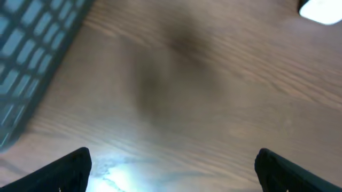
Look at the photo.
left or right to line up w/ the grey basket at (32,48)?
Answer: left
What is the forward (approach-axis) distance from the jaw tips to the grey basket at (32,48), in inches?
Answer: 5.1 in
